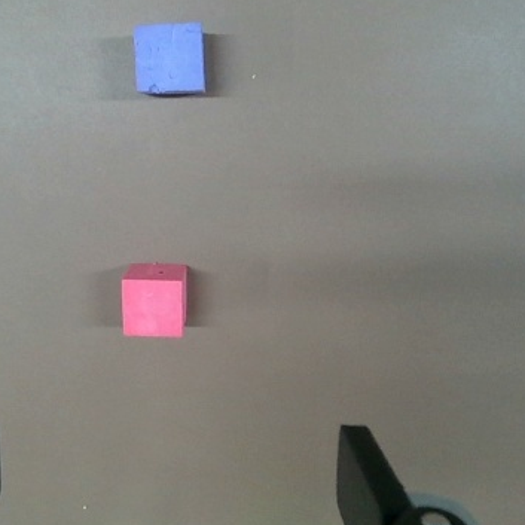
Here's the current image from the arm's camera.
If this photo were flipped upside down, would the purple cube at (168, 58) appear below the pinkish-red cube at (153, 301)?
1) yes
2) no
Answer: 1
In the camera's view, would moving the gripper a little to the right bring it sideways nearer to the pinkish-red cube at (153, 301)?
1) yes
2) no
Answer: 2
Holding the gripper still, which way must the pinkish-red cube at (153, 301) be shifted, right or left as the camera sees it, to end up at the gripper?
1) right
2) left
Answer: 1
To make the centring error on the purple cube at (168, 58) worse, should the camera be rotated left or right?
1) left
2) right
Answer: 2
